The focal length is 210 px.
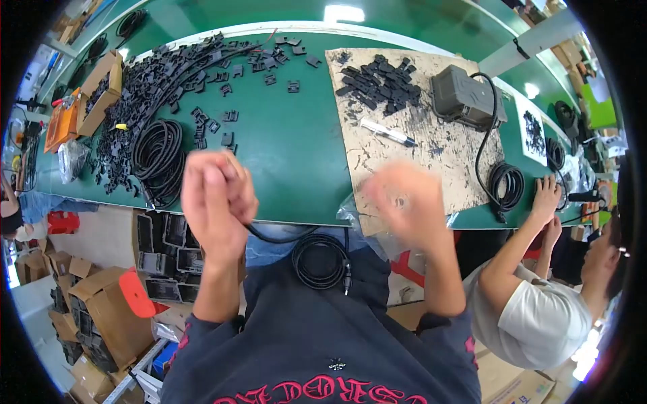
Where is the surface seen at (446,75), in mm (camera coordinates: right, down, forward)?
(250, -248, 290)

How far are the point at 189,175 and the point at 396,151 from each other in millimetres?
334

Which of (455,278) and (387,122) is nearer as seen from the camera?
(455,278)

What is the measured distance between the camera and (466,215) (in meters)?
0.36

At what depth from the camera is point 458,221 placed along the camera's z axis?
366 millimetres

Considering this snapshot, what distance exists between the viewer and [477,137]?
362mm

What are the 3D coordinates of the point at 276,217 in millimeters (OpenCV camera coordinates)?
(-73, 27, 355)

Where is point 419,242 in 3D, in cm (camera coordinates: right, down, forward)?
(12.0, 4.8, 22.4)

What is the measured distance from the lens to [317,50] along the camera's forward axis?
1.123ft

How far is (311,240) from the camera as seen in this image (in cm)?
47.6

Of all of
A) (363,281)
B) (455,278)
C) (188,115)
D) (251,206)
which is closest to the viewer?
(251,206)

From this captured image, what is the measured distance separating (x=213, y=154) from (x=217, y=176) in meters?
0.02

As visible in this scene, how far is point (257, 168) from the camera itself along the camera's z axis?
1.160ft

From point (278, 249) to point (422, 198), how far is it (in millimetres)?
375

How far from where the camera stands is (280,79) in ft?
1.13

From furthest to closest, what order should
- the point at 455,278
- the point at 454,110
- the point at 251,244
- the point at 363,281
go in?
the point at 251,244, the point at 363,281, the point at 454,110, the point at 455,278

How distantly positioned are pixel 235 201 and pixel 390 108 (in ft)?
1.05

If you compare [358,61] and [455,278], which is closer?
[455,278]

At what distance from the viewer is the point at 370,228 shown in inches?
13.71

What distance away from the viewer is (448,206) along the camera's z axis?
363 mm

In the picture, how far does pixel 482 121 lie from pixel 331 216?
0.40 m

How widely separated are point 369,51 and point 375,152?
230mm

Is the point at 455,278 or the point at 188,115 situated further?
the point at 188,115
